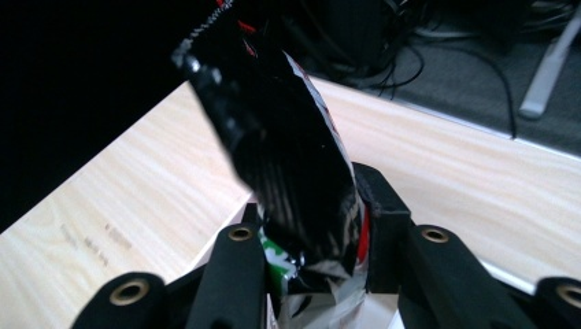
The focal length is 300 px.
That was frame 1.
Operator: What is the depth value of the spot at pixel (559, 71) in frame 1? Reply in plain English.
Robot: Looks like 111.8 centimetres.
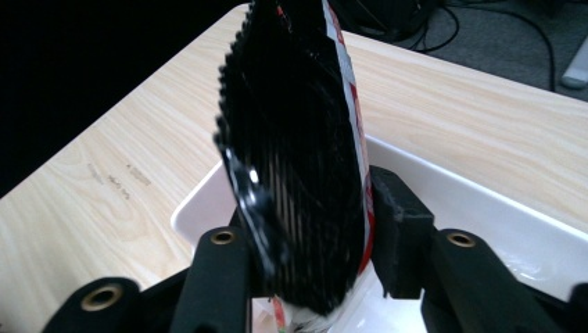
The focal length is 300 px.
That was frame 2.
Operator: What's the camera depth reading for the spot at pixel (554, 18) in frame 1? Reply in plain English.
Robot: About 120.0 centimetres.
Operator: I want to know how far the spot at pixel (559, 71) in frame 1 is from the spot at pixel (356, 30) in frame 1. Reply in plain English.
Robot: Around 77.6 centimetres.
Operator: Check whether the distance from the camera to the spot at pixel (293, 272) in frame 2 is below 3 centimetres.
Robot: No.
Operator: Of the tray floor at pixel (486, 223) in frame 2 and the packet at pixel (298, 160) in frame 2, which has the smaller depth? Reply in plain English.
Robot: The packet is closer to the camera.
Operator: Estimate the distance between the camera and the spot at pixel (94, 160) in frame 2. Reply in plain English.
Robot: I'd say 37.9 centimetres.
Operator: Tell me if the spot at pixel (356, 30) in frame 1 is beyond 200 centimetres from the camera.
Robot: No.
